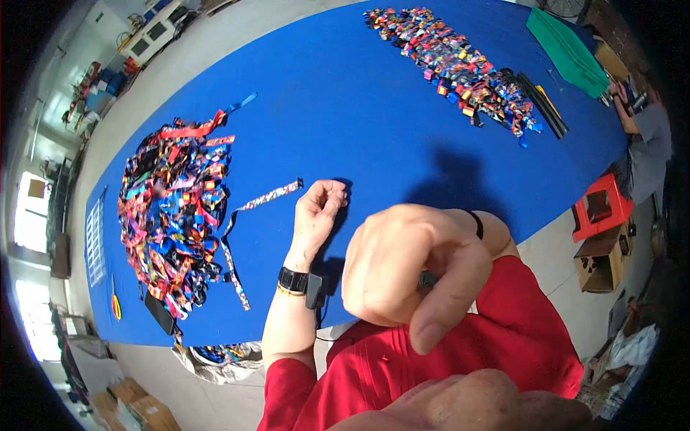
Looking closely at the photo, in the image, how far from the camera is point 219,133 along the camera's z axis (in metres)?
0.547

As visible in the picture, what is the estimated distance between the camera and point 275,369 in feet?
0.975

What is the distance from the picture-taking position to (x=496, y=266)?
25.3 cm

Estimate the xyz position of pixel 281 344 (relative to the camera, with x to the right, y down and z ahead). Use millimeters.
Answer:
(-111, 244, 339)

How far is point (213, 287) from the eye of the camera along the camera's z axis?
44.2 cm

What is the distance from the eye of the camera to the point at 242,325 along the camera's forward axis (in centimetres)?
42.4

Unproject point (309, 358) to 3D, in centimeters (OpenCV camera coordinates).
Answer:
(-6.4, 28.9, 35.6)

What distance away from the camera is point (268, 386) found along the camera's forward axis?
0.263 metres

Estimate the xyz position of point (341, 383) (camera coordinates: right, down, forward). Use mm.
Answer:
(-1, 227, 224)

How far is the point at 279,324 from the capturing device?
1.148 feet

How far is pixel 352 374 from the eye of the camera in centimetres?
23.5

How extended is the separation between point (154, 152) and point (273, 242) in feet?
1.710

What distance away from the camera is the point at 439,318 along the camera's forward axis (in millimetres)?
88
